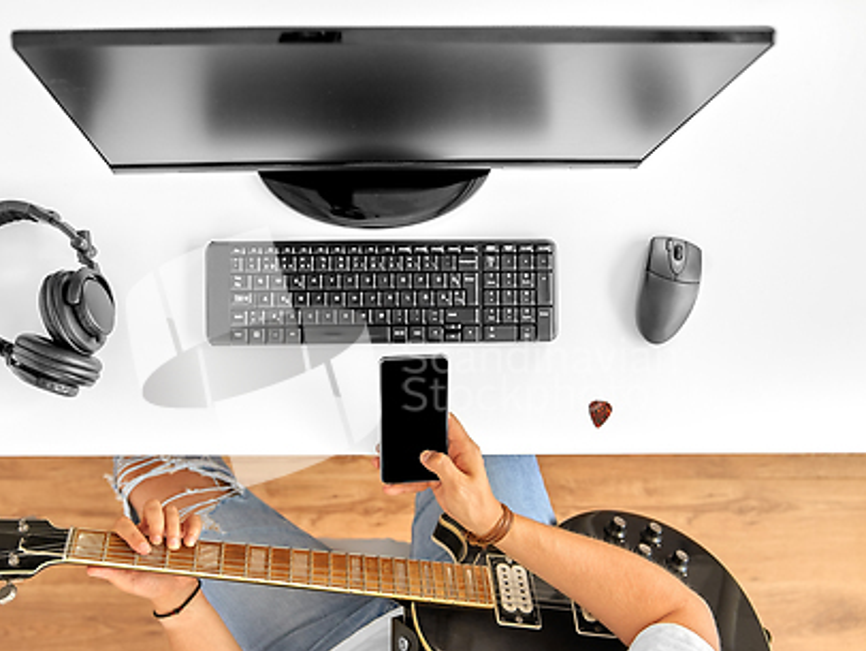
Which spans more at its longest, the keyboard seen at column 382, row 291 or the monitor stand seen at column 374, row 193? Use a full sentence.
Comparing the keyboard seen at column 382, row 291 with the monitor stand seen at column 374, row 193 by longest dimension, the larger is the keyboard.

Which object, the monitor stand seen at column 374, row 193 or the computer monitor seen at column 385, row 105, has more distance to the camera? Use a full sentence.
In terms of distance to the camera, between the monitor stand seen at column 374, row 193 and the computer monitor seen at column 385, row 105 the larger belongs to the monitor stand.

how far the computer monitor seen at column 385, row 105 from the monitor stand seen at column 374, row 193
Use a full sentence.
The Euclidean distance from the computer monitor seen at column 385, row 105 to the monitor stand seen at column 374, row 193 measures 20.0 cm.

